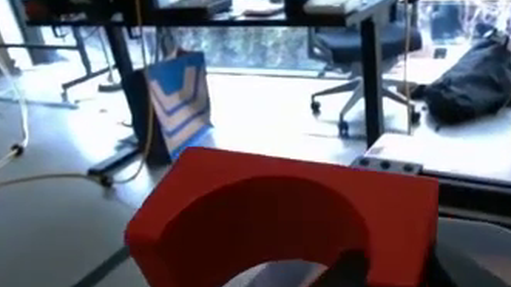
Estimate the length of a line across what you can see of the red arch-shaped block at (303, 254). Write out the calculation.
Actual size ~ 6.2 cm
Edge pixels: (128, 226), (425, 274)
Size in pixels = sqrt((425 - 128)**2 + (274 - 226)**2) = 301 px
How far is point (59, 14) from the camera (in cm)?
198.8
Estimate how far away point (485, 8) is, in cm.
289.3
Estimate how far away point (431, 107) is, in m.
2.660
